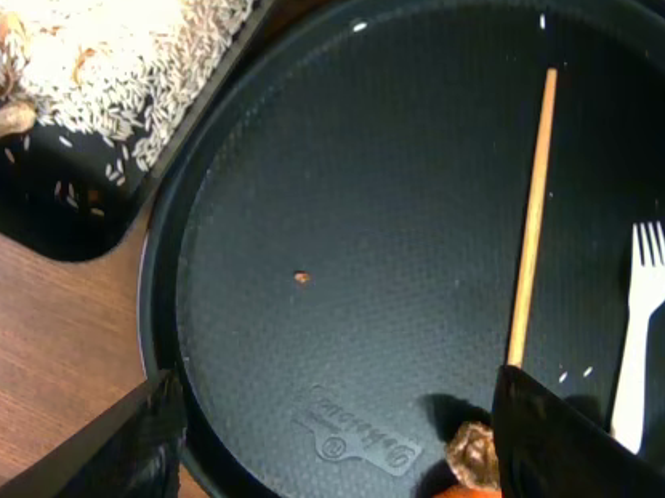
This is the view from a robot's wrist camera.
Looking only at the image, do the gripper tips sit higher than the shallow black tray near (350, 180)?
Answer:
no
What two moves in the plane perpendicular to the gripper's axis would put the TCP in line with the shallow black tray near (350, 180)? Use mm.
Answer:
right 4 mm, down 33 mm
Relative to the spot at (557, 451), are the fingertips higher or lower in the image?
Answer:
higher
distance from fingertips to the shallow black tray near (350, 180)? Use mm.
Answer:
183 mm
